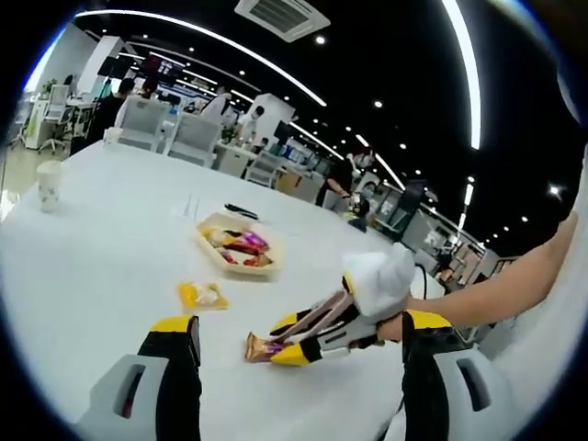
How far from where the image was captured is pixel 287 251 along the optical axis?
55.7 centimetres

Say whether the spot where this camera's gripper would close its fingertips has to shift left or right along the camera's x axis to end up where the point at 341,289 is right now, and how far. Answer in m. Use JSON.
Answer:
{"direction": "right", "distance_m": 0.052}

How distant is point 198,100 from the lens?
4.518 m

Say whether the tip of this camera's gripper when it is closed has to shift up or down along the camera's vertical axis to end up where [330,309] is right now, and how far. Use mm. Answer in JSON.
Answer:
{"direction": "down", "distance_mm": 54}

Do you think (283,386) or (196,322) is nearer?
(196,322)

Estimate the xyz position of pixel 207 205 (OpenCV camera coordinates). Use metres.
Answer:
(-0.279, -0.062, 0.552)

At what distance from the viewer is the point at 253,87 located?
446.2cm

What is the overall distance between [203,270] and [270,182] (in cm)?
306.7

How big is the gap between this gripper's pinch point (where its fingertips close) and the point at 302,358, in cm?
12.4

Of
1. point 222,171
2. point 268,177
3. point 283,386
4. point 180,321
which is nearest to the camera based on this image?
point 180,321

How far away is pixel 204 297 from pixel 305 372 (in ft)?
0.595

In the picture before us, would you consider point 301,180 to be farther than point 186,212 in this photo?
Yes

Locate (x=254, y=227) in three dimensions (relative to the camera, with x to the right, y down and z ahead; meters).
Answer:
(-0.120, 0.005, 0.523)

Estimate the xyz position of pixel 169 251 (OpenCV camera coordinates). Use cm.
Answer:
(-23.4, 4.7, 29.8)

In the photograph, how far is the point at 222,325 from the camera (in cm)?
23.4

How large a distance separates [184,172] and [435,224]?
603.2cm

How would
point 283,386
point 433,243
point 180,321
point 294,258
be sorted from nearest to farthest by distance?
1. point 180,321
2. point 283,386
3. point 294,258
4. point 433,243

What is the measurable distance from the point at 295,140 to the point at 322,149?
79.6cm

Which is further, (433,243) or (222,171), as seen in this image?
(433,243)

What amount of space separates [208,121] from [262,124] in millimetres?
3717

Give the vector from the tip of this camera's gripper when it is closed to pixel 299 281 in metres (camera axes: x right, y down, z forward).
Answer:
(0.007, 0.082, 0.322)

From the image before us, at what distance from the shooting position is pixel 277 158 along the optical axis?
3.054 meters

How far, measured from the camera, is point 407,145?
3.958 m

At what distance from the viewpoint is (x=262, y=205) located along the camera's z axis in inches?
32.95

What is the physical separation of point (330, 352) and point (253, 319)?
0.142m

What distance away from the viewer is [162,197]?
1.433 feet

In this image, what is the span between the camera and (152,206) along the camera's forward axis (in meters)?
0.378
